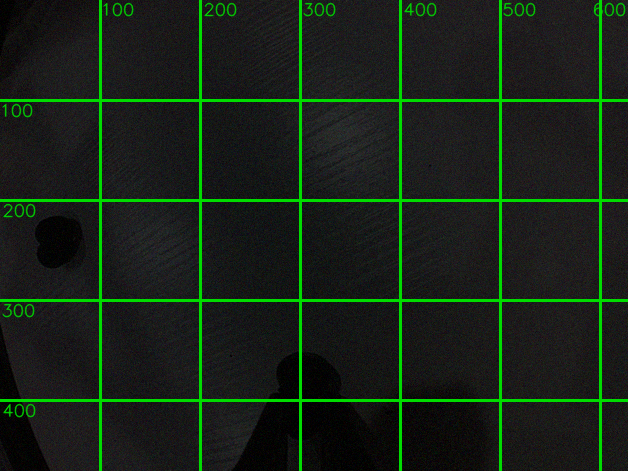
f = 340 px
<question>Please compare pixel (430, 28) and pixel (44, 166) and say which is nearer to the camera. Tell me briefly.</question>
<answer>It looks like pixel (430, 28) is nearer.</answer>
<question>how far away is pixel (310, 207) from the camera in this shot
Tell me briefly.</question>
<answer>The camera is 110 millimeters from pixel (310, 207).</answer>
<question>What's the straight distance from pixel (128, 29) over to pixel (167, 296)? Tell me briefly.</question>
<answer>They're about 156 millimeters apart.</answer>
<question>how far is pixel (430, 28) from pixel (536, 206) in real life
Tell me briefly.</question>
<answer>Just about 79 millimeters.</answer>
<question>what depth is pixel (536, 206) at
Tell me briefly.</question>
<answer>Estimated at 92 millimeters.</answer>
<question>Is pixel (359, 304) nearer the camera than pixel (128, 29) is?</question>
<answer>Yes</answer>
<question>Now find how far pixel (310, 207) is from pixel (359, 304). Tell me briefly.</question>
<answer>Straight line: 35 millimeters.</answer>
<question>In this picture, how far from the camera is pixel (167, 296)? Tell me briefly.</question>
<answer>Around 118 millimeters.</answer>
